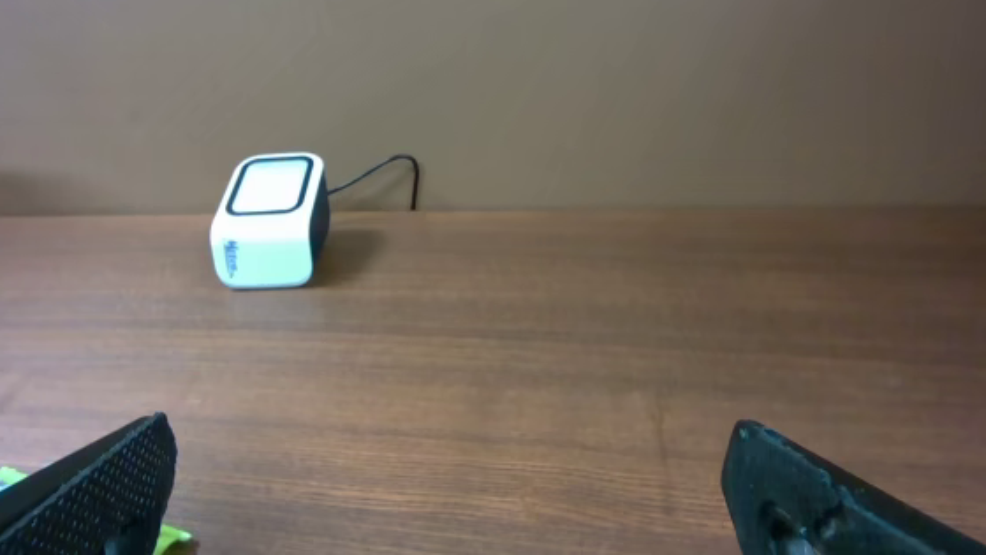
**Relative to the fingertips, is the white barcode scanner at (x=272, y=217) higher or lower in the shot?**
higher

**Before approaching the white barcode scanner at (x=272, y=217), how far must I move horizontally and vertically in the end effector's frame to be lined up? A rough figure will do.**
left 0.16 meters, then down 0.12 meters

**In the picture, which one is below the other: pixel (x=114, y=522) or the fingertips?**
pixel (x=114, y=522)

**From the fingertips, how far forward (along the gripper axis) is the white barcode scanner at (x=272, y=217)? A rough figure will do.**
about 0.38 meters

